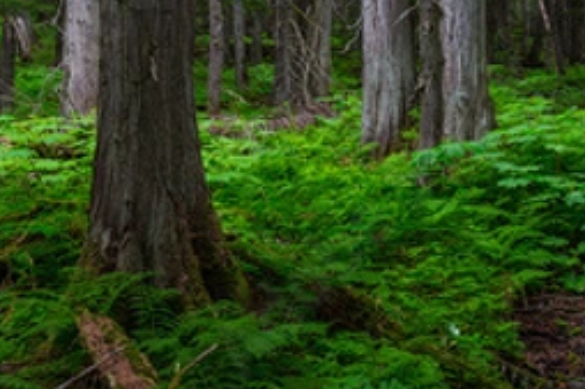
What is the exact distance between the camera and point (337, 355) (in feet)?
14.7

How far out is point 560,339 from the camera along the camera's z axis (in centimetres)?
572

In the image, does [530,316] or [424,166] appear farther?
[424,166]

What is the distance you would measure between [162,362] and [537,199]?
14.6 ft

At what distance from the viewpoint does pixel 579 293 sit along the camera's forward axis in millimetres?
6362

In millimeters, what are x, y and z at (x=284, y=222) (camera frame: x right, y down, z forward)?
(-52, 256, 7231)

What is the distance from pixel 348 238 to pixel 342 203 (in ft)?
3.23

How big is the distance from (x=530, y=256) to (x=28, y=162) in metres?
4.55

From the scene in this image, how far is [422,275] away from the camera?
20.3 feet

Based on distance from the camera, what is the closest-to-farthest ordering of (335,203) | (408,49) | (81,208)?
(81,208)
(335,203)
(408,49)

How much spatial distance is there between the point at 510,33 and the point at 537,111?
1183cm

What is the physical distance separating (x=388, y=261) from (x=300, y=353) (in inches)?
91.8

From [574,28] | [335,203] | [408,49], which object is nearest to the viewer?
[335,203]

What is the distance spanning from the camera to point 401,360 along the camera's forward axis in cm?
437

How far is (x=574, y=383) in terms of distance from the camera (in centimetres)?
518

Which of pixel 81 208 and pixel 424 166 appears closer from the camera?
pixel 81 208

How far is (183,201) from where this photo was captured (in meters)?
4.60

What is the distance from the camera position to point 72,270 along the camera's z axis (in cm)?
487

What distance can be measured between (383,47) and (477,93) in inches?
68.9

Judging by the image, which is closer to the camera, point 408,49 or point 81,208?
point 81,208

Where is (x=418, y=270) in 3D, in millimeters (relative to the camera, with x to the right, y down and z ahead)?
(1030, 621, 6258)

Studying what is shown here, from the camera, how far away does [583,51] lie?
2658cm

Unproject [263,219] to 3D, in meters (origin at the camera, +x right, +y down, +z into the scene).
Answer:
(-0.24, 0.23, 7.16)
